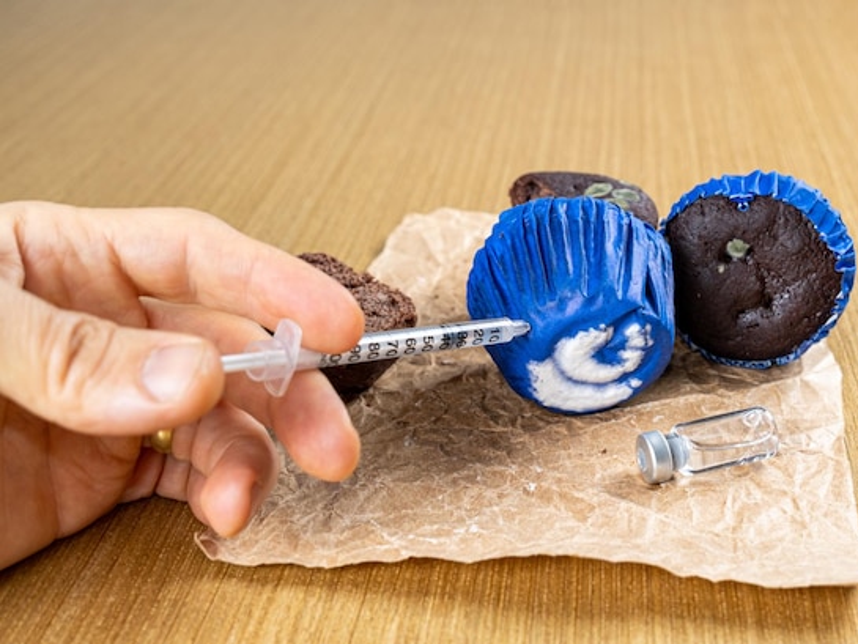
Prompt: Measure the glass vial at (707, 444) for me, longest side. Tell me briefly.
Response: Probably 3.8 centimeters.

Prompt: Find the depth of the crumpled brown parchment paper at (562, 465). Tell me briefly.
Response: I'd estimate 44.0 centimeters.

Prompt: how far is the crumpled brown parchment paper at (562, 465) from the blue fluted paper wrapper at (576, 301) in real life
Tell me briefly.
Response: ~4.4 centimeters

